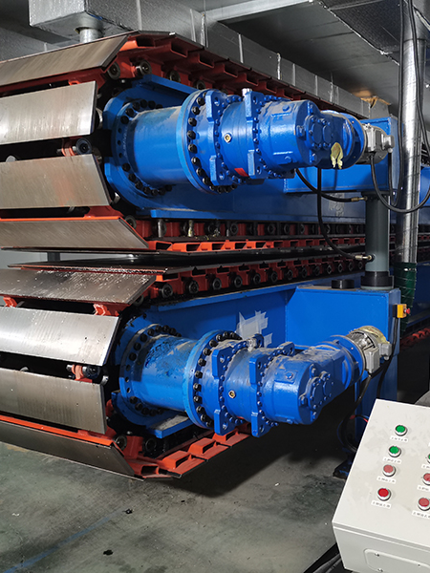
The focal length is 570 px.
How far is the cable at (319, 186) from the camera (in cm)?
332.7
